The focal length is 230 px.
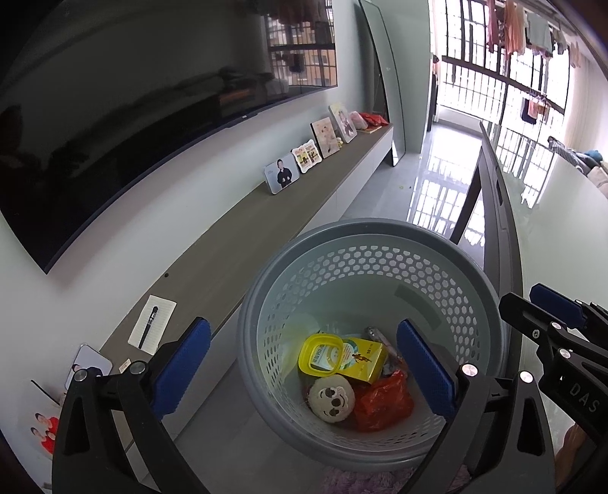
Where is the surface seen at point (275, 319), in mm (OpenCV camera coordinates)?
(-31, 73, 253)

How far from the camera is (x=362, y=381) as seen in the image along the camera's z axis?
284mm

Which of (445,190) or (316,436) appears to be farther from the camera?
(445,190)

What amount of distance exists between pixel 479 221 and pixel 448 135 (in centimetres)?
188.8

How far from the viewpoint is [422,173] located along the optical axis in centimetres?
170.0

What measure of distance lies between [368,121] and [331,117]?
13.20 inches

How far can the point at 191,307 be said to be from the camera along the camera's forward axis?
1.902 ft

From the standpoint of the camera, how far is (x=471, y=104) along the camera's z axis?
231.3 centimetres

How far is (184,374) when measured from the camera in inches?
2.93

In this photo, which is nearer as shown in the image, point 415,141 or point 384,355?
point 384,355

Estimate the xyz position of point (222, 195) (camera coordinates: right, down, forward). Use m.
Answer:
(-0.295, -0.215, 0.796)

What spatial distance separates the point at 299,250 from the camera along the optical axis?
10.03 inches

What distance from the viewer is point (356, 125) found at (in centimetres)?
130.1

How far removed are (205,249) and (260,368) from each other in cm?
62.8

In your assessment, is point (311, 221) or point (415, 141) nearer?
point (311, 221)

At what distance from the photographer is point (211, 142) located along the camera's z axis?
670 mm

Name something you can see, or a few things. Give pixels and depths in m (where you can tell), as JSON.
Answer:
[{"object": "long low TV cabinet", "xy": [266, 220], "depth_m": 0.787}, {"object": "pen", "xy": [148, 326], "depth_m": 0.538}, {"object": "purple rug", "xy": [361, 483]}, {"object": "red plastic bag", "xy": [384, 403], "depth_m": 0.230}, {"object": "yellow lid", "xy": [317, 355], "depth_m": 0.300}, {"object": "yellow box", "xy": [367, 359], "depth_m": 0.303}]

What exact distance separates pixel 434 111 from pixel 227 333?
130.08 inches
